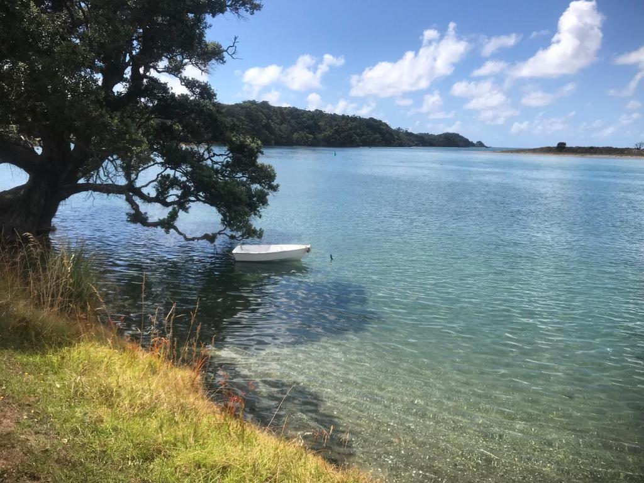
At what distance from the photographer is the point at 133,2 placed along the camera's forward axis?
18.7 metres

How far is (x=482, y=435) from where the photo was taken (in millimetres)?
10547

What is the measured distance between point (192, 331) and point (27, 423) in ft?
31.7

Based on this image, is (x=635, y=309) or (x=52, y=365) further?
(x=635, y=309)

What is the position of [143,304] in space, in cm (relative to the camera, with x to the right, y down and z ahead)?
(-595, 208, 1545)

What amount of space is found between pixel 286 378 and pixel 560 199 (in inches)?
2287

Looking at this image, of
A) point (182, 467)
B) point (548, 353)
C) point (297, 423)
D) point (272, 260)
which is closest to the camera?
point (182, 467)

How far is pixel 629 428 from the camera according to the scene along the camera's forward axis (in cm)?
1125

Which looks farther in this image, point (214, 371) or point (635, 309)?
point (635, 309)

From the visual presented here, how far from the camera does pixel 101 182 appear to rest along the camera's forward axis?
2117cm

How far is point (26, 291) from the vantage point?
12367 mm

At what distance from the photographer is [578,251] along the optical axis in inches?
1201

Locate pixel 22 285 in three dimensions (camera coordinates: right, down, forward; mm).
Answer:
(-8388, 1241, 13008)

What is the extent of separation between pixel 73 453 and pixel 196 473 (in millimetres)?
1582

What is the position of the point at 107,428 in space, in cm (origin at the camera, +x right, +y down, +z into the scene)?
(-311, 271, 673)

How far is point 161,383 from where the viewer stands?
29.5ft

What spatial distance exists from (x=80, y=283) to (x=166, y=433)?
872 centimetres

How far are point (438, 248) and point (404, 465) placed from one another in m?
22.3

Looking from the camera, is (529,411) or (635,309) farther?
(635,309)

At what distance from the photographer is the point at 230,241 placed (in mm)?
31281

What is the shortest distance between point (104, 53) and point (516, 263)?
77.3 feet

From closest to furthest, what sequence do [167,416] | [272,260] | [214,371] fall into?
[167,416] < [214,371] < [272,260]

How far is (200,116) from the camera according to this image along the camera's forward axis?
23391mm
